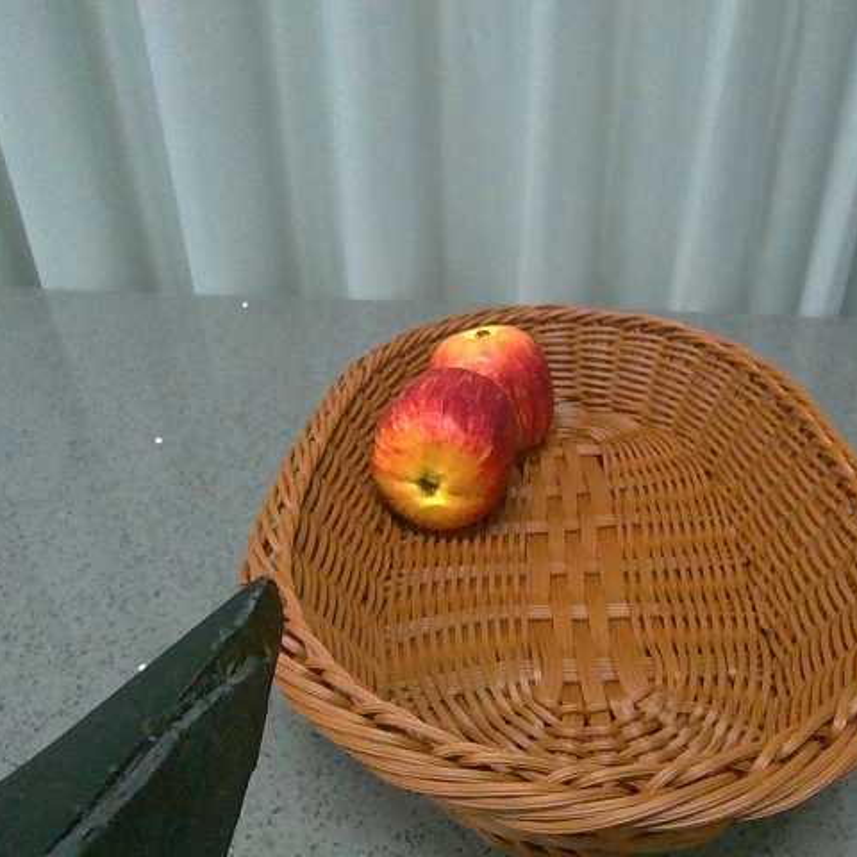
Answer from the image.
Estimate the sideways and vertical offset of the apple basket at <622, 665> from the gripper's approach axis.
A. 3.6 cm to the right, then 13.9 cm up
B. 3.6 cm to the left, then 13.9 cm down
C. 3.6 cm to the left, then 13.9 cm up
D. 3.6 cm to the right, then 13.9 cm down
D
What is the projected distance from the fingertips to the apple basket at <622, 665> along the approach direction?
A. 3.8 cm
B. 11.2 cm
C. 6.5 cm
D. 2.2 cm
B
